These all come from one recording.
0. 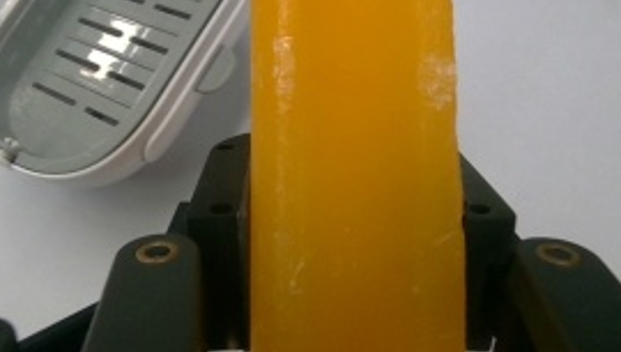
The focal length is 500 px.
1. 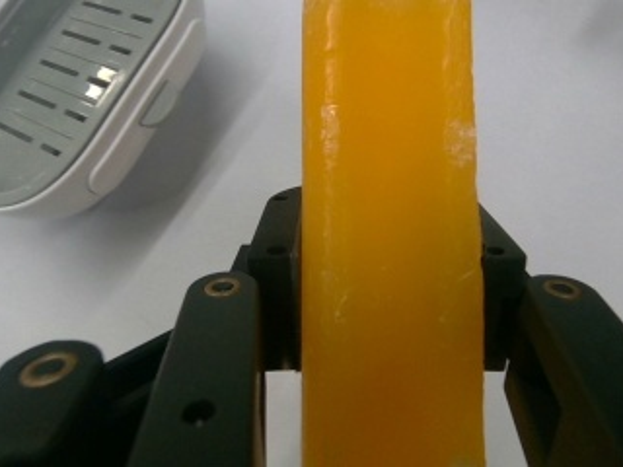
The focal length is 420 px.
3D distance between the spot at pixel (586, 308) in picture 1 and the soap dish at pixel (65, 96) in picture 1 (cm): 19.9
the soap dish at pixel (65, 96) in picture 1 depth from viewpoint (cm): 18.2
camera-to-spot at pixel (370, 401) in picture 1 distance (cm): 7.0
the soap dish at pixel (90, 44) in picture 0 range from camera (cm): 20.0
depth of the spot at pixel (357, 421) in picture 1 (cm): 7.0
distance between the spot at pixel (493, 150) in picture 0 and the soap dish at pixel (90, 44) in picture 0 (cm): 17.6
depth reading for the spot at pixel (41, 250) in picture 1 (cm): 20.3
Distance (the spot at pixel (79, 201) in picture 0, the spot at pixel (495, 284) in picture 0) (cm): 18.7
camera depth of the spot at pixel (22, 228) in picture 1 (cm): 20.6
